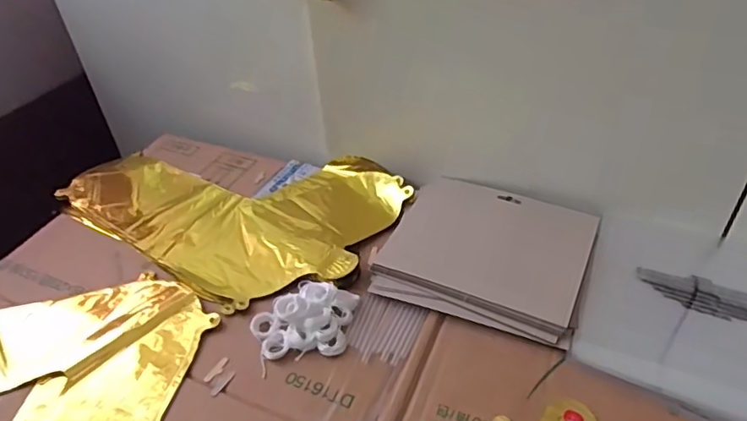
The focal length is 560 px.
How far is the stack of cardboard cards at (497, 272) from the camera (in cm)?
57.2
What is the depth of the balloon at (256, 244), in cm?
67.9
